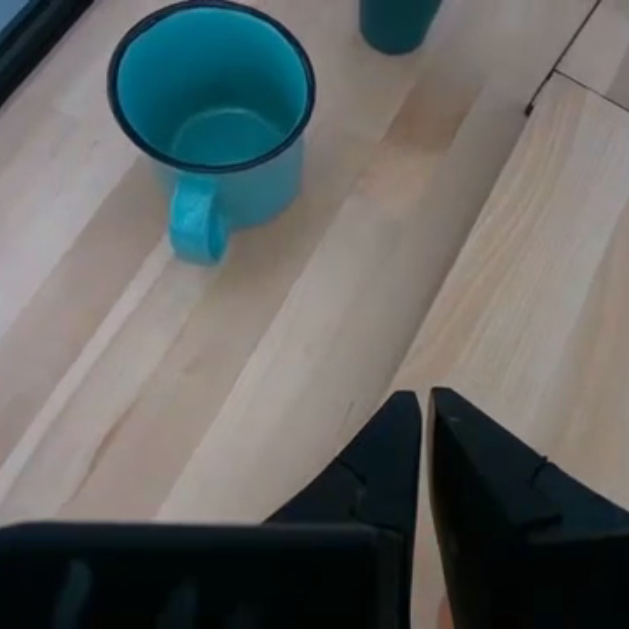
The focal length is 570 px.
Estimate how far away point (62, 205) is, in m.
0.383
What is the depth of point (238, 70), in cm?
37.3
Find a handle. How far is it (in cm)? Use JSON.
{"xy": [198, 228], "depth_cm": 32.0}
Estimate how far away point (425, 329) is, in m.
0.351
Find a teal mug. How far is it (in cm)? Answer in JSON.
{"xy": [210, 76], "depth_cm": 37.3}
